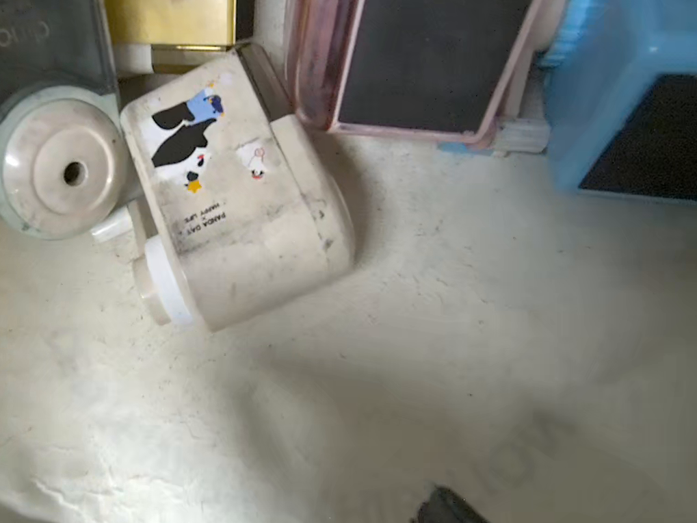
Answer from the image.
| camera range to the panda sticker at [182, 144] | 0.144 m |
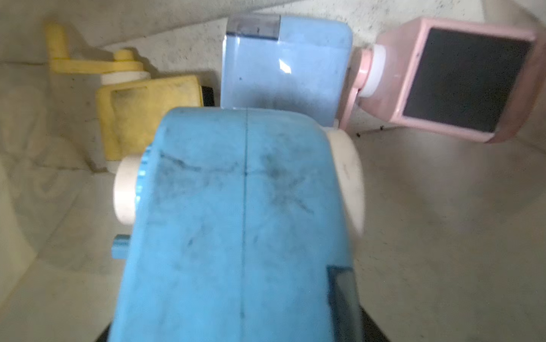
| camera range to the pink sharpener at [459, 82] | 0.147 m |
